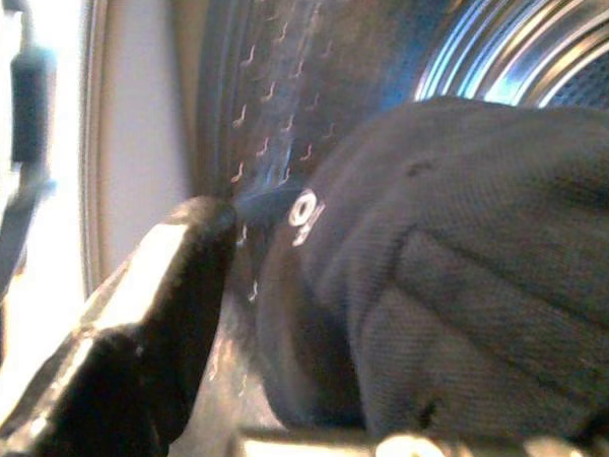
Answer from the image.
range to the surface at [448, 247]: 67 millimetres
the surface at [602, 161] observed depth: 59 millimetres
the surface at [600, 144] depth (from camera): 60 millimetres
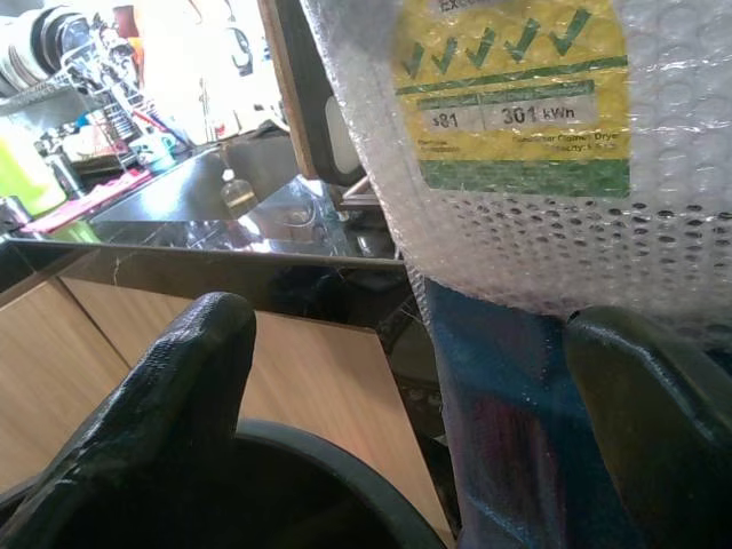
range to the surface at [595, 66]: 122 millimetres
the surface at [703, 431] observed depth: 62 millimetres
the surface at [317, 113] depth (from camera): 378 millimetres
